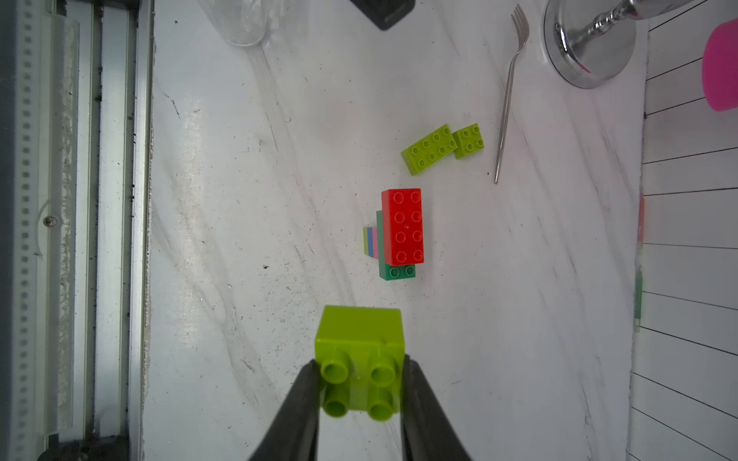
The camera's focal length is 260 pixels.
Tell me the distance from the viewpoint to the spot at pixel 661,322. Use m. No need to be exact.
0.42

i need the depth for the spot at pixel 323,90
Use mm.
304

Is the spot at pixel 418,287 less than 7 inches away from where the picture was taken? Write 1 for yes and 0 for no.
0

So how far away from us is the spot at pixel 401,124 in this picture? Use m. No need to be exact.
0.33

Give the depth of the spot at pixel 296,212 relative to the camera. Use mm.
300

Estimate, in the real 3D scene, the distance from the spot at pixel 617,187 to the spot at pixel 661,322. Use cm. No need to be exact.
22

